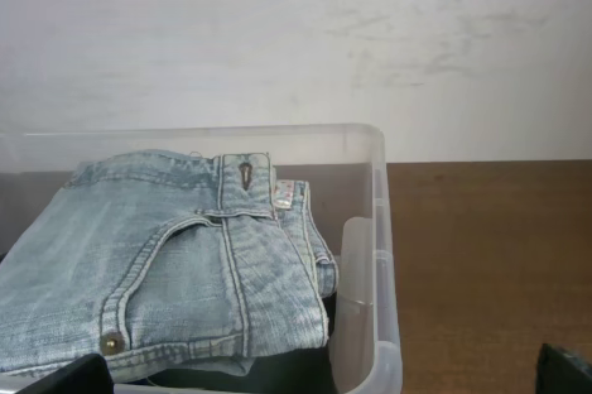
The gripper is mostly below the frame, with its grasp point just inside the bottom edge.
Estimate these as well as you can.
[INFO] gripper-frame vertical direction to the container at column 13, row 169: Down
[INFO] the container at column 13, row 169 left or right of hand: Left
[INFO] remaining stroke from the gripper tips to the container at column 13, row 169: 0.316m
